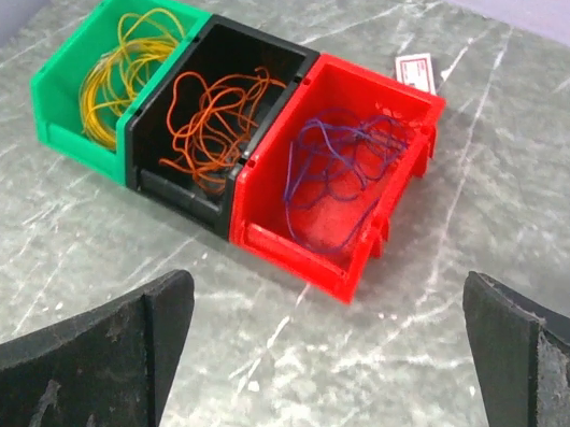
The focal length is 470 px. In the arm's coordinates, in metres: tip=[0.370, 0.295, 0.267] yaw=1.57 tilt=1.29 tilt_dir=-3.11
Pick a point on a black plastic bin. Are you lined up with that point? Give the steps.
Black plastic bin: at (230, 48)
Spot straight below the gripper: (370, 374)
Gap right in the picture ≈ -0.129 m
Gap up in the picture ≈ 0.300 m
Picture right, in the arm's axes = (cos(yaw), sin(yaw)) = (cos(1.57), sin(1.57)) = (0.001, 1.000)
Picture up, in the arm's axes = (-sin(yaw), cos(yaw)) = (-1.000, 0.001)
Move = gap right × picture right + gap up × picture up = -0.129 × (0.001, 1.000) + 0.300 × (-1.000, 0.001) = (-0.300, -0.129) m
Goal = tip + move = (0.370, 0.295) + (-0.300, -0.129) = (0.070, 0.166) m
Length of the move = √((-0.300)² + (-0.129)²) = 0.327 m
Lined up (within 0.02 m)? 0.327 ≥ 0.02, so no
